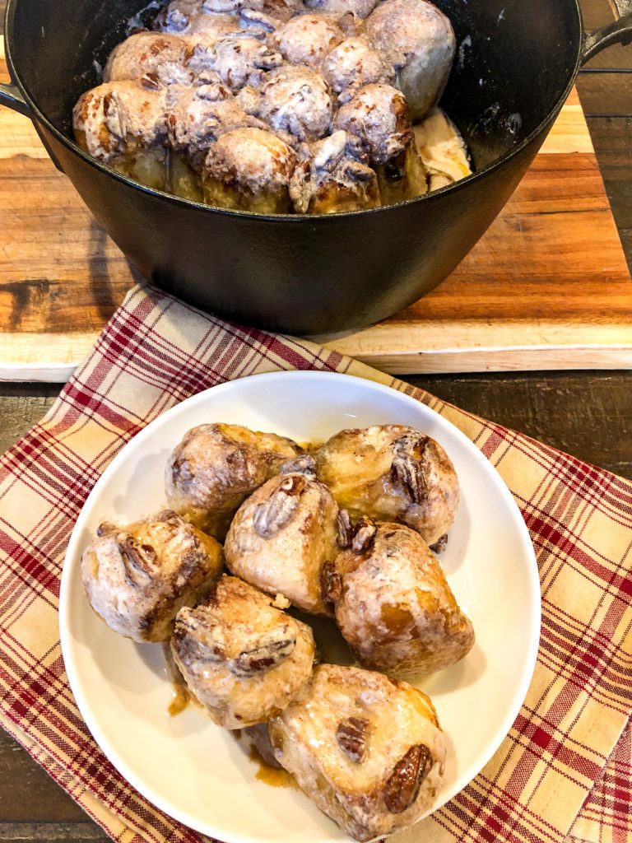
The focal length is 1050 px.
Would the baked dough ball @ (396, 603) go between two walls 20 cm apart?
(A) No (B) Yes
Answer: B
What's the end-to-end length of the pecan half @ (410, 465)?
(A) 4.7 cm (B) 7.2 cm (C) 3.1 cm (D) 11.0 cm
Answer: C
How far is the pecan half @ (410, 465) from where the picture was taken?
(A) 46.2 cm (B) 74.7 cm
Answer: A
